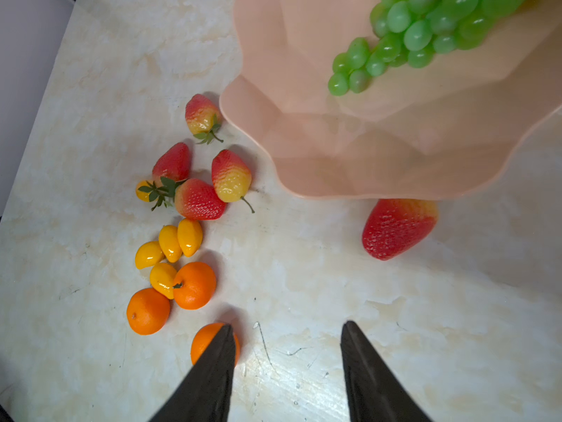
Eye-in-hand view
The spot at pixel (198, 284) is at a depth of 232mm.
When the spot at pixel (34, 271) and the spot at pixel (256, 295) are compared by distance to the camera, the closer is the spot at pixel (256, 295).
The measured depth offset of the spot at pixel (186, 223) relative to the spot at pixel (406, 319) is 81mm.
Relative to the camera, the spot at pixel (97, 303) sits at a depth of 323mm.
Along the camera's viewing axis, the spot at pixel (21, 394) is 355mm out.
